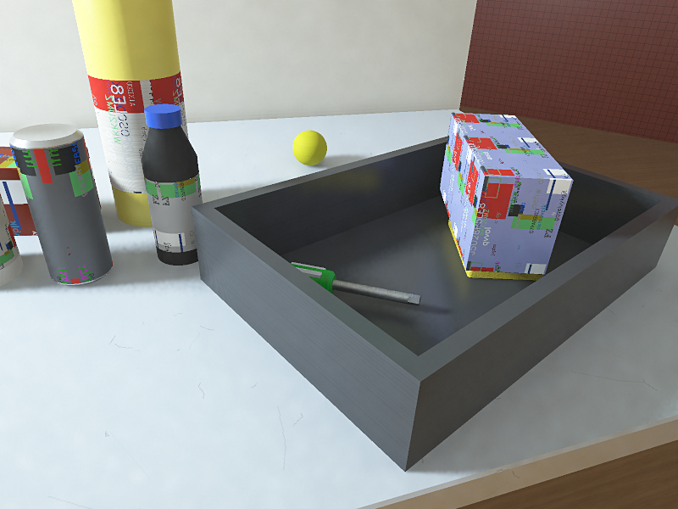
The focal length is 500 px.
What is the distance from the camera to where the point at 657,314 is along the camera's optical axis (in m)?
0.45

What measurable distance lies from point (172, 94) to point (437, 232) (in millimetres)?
314

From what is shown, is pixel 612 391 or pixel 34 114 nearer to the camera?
pixel 612 391

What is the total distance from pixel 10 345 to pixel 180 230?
0.16 metres

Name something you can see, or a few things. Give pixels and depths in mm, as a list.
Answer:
- box (502, 193): 386 mm
- can (63, 202): 406 mm
- bottle (171, 184): 442 mm
- ball (309, 148): 692 mm

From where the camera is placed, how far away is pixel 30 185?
39.6 cm

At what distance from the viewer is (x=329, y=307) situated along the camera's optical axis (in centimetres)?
31.4

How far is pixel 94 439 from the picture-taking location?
31.2cm

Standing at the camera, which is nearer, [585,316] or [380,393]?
[380,393]

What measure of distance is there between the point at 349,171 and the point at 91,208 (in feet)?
0.80

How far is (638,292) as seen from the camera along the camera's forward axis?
18.78 inches

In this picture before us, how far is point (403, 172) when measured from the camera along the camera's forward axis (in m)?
0.58

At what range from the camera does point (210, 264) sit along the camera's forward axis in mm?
436

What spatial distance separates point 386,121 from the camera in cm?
93.2

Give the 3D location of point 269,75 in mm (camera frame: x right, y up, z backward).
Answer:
(-123, 319, -889)

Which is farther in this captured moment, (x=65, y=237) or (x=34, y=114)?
(x=34, y=114)

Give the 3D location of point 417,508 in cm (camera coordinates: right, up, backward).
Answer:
(4.7, -15.1, -29.7)

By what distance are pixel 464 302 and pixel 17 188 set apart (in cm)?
44.6
